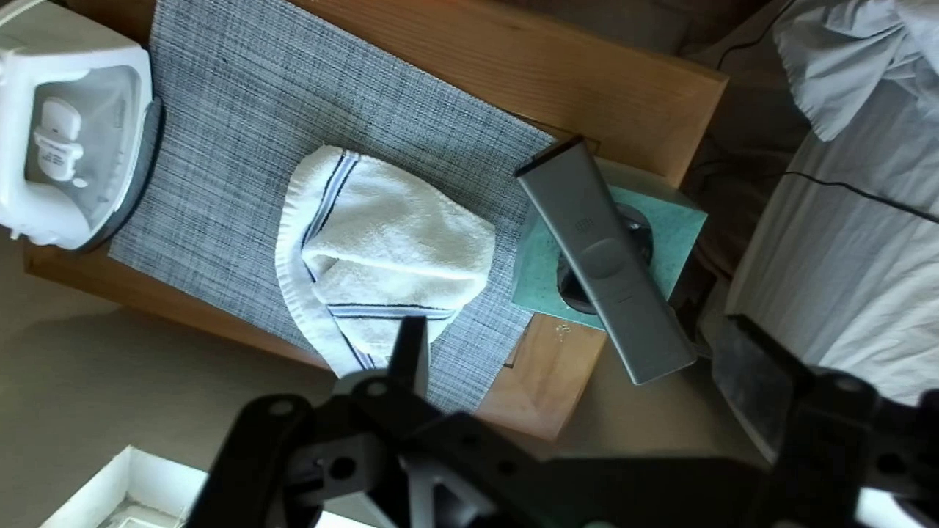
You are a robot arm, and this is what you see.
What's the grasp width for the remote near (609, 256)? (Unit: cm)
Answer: 5.0 cm
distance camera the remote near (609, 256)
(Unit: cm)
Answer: 39.7 cm
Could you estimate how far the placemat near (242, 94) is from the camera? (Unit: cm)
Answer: 51.8 cm
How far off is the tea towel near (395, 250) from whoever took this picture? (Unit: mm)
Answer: 537 mm
